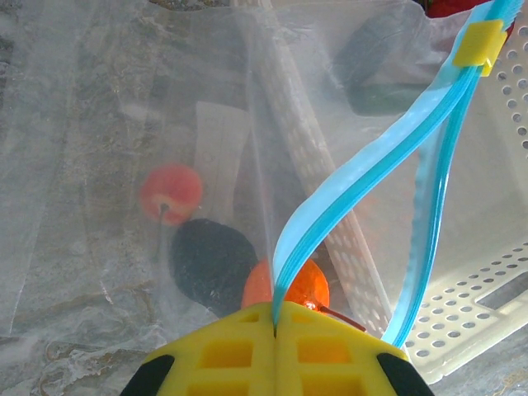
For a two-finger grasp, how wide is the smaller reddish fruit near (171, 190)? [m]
0.047 meters.
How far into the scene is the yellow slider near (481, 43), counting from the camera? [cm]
8.9 centimeters.
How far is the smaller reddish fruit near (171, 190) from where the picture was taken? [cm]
25.9 centimeters.
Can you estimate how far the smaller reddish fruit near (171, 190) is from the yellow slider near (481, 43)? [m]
0.221 meters.
